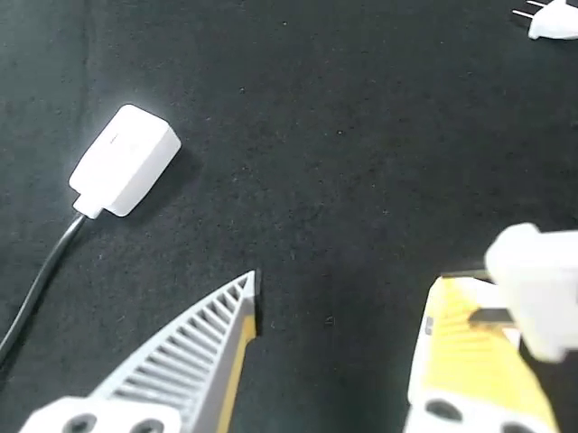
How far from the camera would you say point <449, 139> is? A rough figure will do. I'd say 21 cm.
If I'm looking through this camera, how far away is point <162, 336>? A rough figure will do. It's about 10 cm away.
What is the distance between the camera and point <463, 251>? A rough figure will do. That's 18 cm.
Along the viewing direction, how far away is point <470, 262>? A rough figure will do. The camera is 18 cm from point <470, 262>.
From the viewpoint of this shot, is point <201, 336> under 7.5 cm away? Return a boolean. false
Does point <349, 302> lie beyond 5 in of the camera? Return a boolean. true
